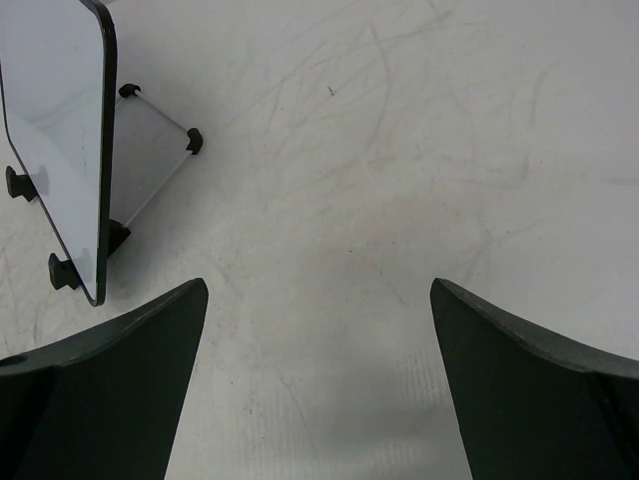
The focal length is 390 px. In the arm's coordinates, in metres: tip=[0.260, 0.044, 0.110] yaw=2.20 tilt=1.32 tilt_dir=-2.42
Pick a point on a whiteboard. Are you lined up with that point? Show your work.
Whiteboard: pixel (58, 60)
Going straight down, the gripper lands at: (377, 338)
Offset right in the picture: about -0.175 m
Offset up in the picture: about 0.171 m
Picture right, in the arm's axes = (cos(yaw), sin(yaw)) = (cos(2.20), sin(2.20)) = (-0.589, 0.808)
Picture up, in the arm's axes = (-sin(yaw), cos(yaw)) = (-0.808, -0.589)
Move = offset right * picture right + offset up * picture up = -0.175 * (-0.589, 0.808) + 0.171 * (-0.808, -0.589) = (-0.035, -0.242) m
Target = tip + move = (0.260, 0.044) + (-0.035, -0.242) = (0.225, -0.198) m
Distance to move = sqrt((-0.035)^2 + (-0.242)^2) = 0.245 m
Lined up (within 0.02 m)? 0.245 >= 0.02, so no
